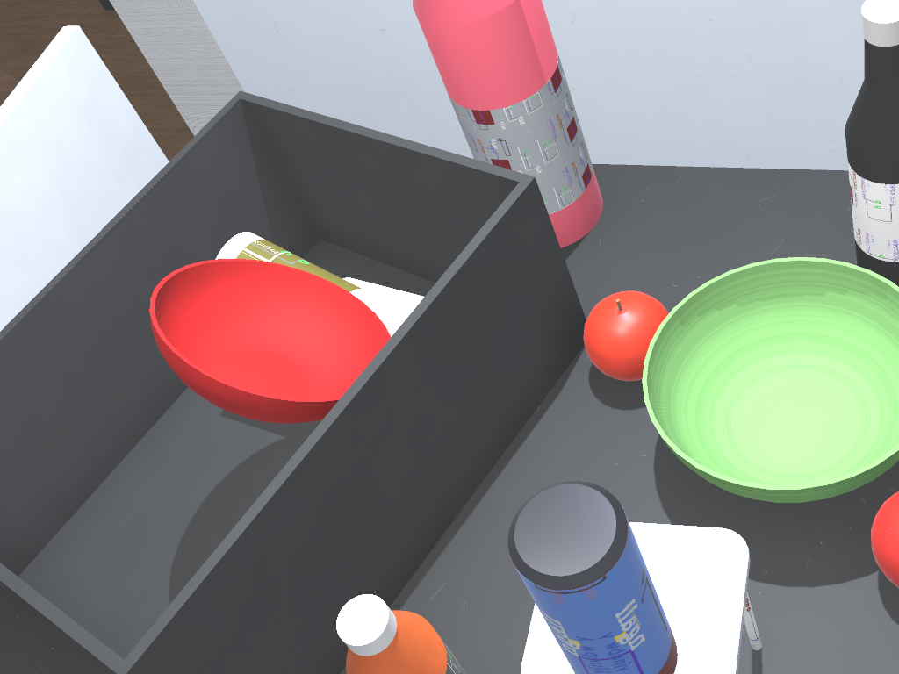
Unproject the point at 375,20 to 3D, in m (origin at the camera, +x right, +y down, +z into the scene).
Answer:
(-0.072, -0.309, 1.167)

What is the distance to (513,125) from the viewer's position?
884mm

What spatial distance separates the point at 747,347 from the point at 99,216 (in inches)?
26.58

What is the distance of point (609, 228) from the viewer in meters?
0.980

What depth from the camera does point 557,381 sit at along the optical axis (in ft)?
2.945

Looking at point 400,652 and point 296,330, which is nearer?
point 400,652

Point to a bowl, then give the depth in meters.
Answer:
(780, 379), 0.832 meters

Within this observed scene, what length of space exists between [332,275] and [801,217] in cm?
36.4

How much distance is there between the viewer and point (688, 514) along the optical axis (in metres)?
0.793

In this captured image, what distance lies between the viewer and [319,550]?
2.431ft

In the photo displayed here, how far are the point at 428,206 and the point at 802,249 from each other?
28.4 centimetres

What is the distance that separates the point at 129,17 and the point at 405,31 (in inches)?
48.00

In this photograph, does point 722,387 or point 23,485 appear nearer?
point 722,387

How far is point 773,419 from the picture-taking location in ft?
2.670

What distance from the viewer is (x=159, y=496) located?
3.105ft

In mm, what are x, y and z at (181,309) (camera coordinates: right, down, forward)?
(-181, -19, 809)

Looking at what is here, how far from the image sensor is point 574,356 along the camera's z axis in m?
0.906

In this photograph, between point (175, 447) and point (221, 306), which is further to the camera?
point (175, 447)
